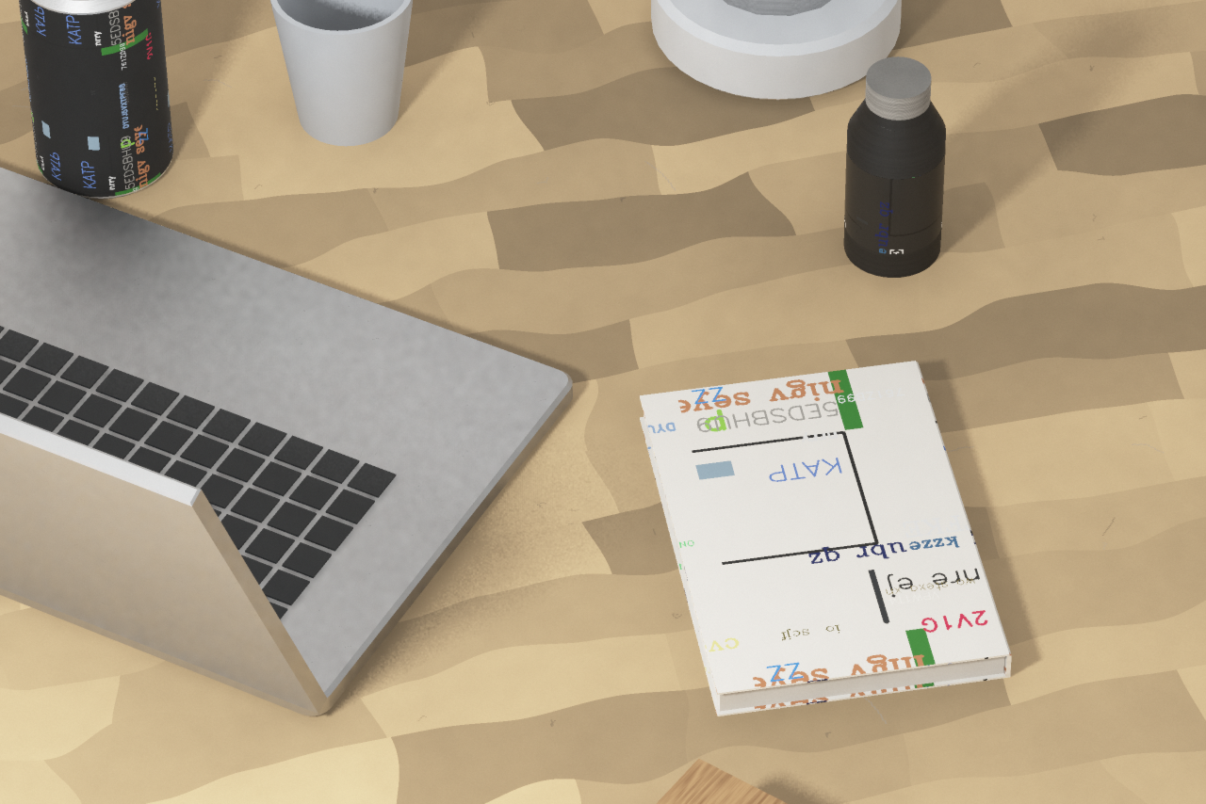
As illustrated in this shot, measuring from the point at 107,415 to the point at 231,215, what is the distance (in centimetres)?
15.9

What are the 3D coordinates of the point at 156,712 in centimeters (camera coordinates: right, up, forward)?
(-19.3, -13.4, 227.5)

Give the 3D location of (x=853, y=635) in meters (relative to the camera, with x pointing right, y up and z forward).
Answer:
(0.108, -0.102, 2.284)

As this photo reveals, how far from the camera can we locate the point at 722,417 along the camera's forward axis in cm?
238.4

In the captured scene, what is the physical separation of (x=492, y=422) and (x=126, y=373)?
17.1 cm

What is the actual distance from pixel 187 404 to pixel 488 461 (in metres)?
0.143

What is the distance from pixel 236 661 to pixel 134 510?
150mm

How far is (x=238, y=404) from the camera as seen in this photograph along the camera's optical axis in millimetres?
2397

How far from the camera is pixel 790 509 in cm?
234.1

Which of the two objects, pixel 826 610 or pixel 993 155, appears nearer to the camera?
pixel 826 610

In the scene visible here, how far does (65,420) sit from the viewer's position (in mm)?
2391

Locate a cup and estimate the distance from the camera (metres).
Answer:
(345, 65), 2.501 metres

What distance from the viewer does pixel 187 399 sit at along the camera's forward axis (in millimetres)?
2399

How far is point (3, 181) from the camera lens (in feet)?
8.238

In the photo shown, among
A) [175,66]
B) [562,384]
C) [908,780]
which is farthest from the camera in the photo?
[175,66]

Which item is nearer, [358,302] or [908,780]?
[908,780]

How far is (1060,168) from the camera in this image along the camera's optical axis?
2.529m

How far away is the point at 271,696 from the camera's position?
2.273m
